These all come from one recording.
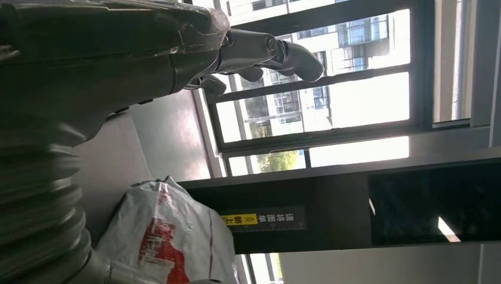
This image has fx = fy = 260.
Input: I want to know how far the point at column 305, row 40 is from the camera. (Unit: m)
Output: Close to 2.365 meters.
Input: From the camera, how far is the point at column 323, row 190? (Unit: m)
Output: 0.397 meters from the camera.
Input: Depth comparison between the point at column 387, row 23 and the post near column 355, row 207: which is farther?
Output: The point at column 387, row 23, by depth.
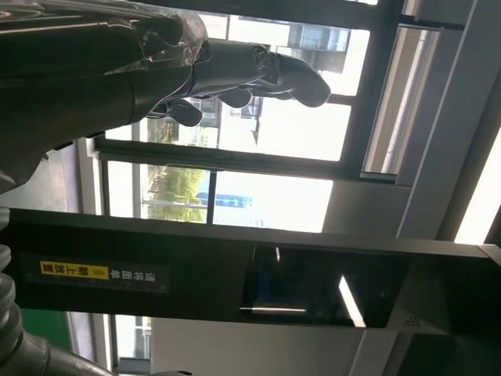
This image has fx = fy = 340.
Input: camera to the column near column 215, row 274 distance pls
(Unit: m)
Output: Estimated at 0.443 meters.
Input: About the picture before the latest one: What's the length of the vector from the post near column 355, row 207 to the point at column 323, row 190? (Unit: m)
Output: They're about 0.056 meters apart.
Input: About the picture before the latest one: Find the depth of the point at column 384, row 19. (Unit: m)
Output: Roughly 2.156 meters.
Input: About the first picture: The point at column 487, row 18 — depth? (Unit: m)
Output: The depth is 1.845 meters.
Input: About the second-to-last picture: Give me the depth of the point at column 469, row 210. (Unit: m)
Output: 0.357 meters, roughly.
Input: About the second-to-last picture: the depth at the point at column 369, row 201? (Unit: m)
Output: Estimated at 0.386 meters.
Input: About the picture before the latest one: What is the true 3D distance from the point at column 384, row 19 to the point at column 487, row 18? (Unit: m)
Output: roughly 0.673 meters
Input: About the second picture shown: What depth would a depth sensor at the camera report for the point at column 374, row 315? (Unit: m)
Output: It's about 0.466 meters away.
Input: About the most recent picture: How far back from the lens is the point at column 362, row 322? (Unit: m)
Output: It's 0.471 meters away.
